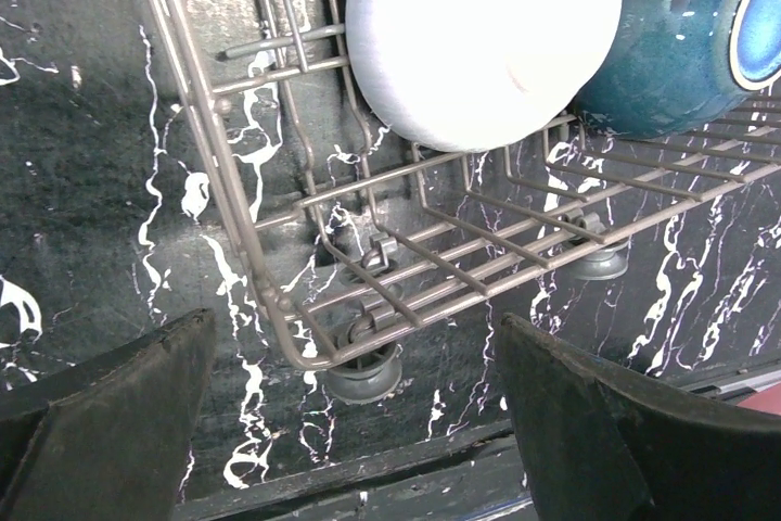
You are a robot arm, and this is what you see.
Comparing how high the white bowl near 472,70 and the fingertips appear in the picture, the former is higher.
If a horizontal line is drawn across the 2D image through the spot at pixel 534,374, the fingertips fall above it.
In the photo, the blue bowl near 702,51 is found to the right of the gripper.
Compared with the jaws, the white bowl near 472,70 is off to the right.
